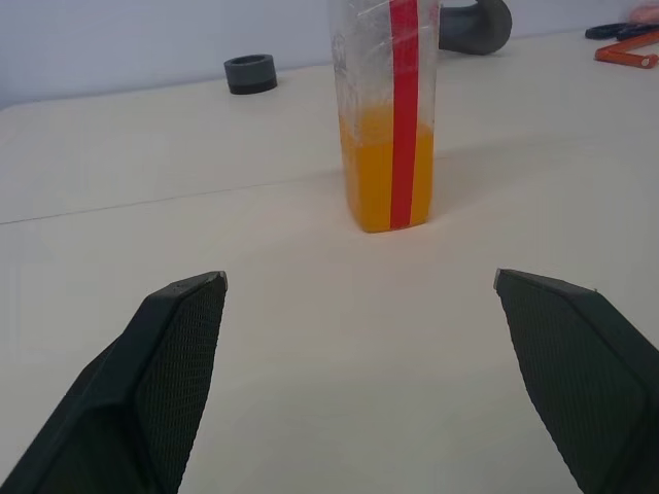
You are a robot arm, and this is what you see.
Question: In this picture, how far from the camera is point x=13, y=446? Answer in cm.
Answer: ~14.4cm

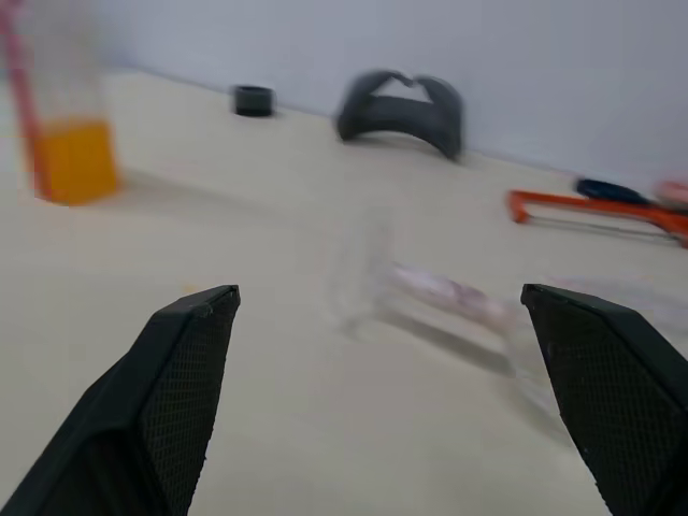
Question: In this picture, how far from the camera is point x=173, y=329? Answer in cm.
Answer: ~7.0cm

